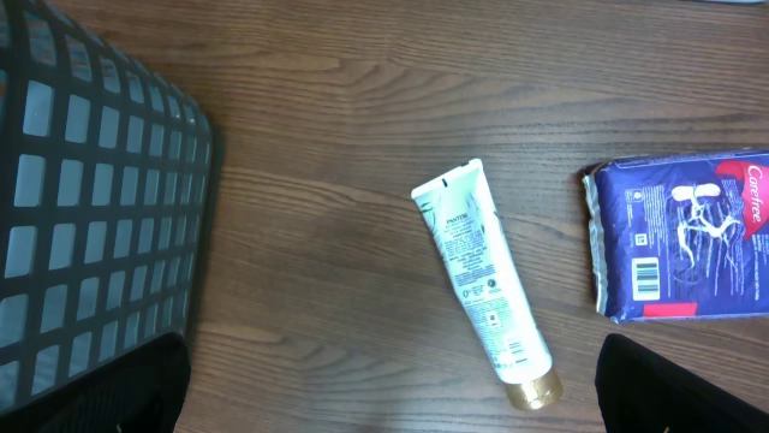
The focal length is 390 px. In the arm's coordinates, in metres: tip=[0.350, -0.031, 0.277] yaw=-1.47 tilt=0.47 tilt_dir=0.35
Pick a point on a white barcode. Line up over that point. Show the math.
White barcode: pixel (644, 264)
Where the gripper would land: (421, 251)
Offset right in the picture: about 0.173 m
Offset up in the picture: about -0.001 m
Picture right, in the arm's axes = (cos(yaw), sin(yaw)) = (cos(-1.47), sin(-1.47)) = (0.101, -0.995)
Picture up, in the arm's axes = (-sin(yaw), cos(yaw)) = (0.995, 0.101)
Move = offset right * picture right + offset up * picture up = 0.173 * (0.101, -0.995) + (-0.001) * (0.995, 0.101) = (0.016, -0.172) m
Target = tip + move = (0.350, -0.031) + (0.016, -0.172) = (0.366, -0.203) m
Distance to move = sqrt(0.016^2 + (-0.172)^2) = 0.173 m
Lined up to begin with (within 0.02 m)? 0.173 >= 0.02, so no
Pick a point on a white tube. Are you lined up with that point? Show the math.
White tube: pixel (454, 202)
Where the gripper would land: (421, 251)
Offset right in the picture: about 0.030 m
Offset up in the picture: about 0.047 m
Picture right, in the arm's axes = (cos(yaw), sin(yaw)) = (cos(-1.47), sin(-1.47)) = (0.101, -0.995)
Picture up, in the arm's axes = (-sin(yaw), cos(yaw)) = (0.995, 0.101)
Move = offset right * picture right + offset up * picture up = 0.030 * (0.101, -0.995) + 0.047 * (0.995, 0.101) = (0.050, -0.025) m
Target = tip + move = (0.350, -0.031) + (0.050, -0.025) = (0.400, -0.056) m
Distance to move = sqrt(0.050^2 + (-0.025)^2) = 0.056 m
Lined up (within 0.02 m)? 0.056 >= 0.02, so no
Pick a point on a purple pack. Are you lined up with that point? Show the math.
Purple pack: pixel (679, 206)
Where the gripper would land: (421, 251)
Offset right in the picture: about 0.195 m
Offset up in the picture: about 0.044 m
Picture right, in the arm's axes = (cos(yaw), sin(yaw)) = (cos(-1.47), sin(-1.47)) = (0.101, -0.995)
Picture up, in the arm's axes = (-sin(yaw), cos(yaw)) = (0.995, 0.101)
Move = offset right * picture right + offset up * picture up = 0.195 * (0.101, -0.995) + 0.044 * (0.995, 0.101) = (0.063, -0.190) m
Target = tip + move = (0.350, -0.031) + (0.063, -0.190) = (0.413, -0.221) m
Distance to move = sqrt(0.063^2 + (-0.190)^2) = 0.200 m
Lined up (within 0.02 m)? 0.200 >= 0.02, so no
